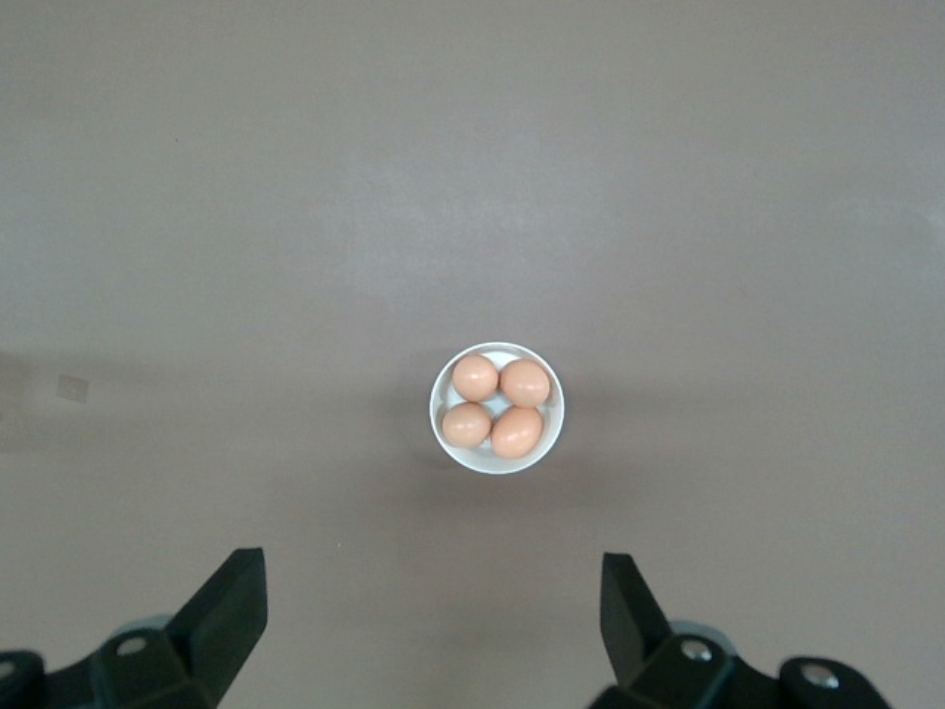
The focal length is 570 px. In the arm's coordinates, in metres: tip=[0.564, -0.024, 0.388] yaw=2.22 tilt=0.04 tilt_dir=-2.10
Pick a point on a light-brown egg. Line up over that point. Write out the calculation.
Light-brown egg: pixel (474, 372)
Where the gripper would land: (466, 394)
Error right in the picture ≈ 0.008 m
Error up in the picture ≈ 0.019 m
Picture right, in the arm's axes = (cos(yaw), sin(yaw)) = (cos(2.22), sin(2.22)) = (-0.605, 0.797)
Picture up, in the arm's axes = (-sin(yaw), cos(yaw)) = (-0.797, -0.605)
Move = error right × picture right + error up × picture up = 0.008 × (-0.605, 0.797) + 0.019 × (-0.797, -0.605) = (-0.020, -0.005) m
Goal = tip + move = (0.564, -0.024) + (-0.020, -0.005) = (0.544, -0.029) m
Distance to move = √((-0.020)² + (-0.005)²) = 0.021 m
Lined up before moving (within 0.02 m)? 0.021 ≥ 0.02, so no
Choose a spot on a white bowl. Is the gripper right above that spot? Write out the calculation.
White bowl: pixel (480, 458)
Where the gripper would land: (466, 394)
Error right in the picture ≈ 0.012 m
Error up in the picture ≈ -0.060 m
Picture right, in the arm's axes = (cos(yaw), sin(yaw)) = (cos(2.22), sin(2.22)) = (-0.605, 0.797)
Picture up, in the arm's axes = (-sin(yaw), cos(yaw)) = (-0.797, -0.605)
Move = error right × picture right + error up × picture up = 0.012 × (-0.605, 0.797) + (-0.060) × (-0.797, -0.605) = (0.041, 0.046) m
Goal = tip + move = (0.564, -0.024) + (0.041, 0.046) = (0.605, 0.022) m
Distance to move = √(0.041² + 0.046²) = 0.062 m
Lined up (within 0.02 m)? 0.062 ≥ 0.02, so no
